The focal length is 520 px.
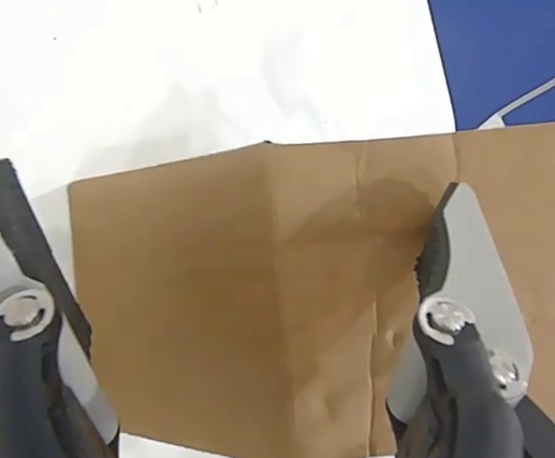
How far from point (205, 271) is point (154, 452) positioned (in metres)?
0.097

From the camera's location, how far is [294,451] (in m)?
0.132

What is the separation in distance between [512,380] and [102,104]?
15.8cm

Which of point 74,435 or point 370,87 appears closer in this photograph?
point 74,435

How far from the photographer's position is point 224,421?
0.457ft

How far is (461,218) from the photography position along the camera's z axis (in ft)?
0.377

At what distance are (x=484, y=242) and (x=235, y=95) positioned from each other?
0.173m

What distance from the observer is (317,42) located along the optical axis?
33.5 cm

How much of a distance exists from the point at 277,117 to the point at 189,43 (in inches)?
2.91

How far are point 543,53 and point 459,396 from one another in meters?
1.167

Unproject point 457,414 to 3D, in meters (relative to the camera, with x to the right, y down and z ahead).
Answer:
(0.026, 0.027, 0.076)

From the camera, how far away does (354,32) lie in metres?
0.388

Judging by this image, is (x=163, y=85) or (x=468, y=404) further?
(x=163, y=85)

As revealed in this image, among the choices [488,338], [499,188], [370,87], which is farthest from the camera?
[370,87]

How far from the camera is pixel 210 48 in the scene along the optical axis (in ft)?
0.787

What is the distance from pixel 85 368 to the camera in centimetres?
8.5

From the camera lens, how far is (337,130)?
35.0cm

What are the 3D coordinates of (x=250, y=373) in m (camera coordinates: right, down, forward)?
(-0.007, 0.036, 0.132)

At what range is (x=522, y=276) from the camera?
0.147 metres

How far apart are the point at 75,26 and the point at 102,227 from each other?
0.075m

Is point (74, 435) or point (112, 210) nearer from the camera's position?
point (74, 435)

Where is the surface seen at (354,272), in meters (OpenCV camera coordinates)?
(0.020, 0.011, 0.133)

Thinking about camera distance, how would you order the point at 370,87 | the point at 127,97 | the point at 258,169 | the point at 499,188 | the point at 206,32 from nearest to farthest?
1. the point at 258,169
2. the point at 499,188
3. the point at 127,97
4. the point at 206,32
5. the point at 370,87
